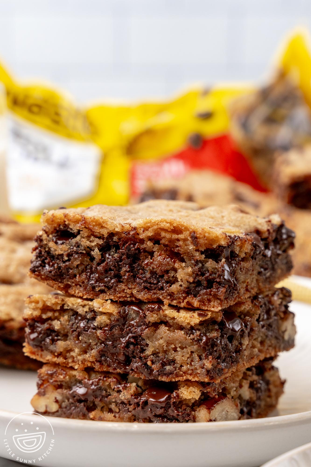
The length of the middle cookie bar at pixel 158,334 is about 70 millimetres.
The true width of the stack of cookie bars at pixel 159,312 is 69 millimetres.
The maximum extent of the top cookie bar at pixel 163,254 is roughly 66 millimetres.
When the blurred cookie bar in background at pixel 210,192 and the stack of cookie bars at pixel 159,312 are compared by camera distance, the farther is the blurred cookie bar in background.
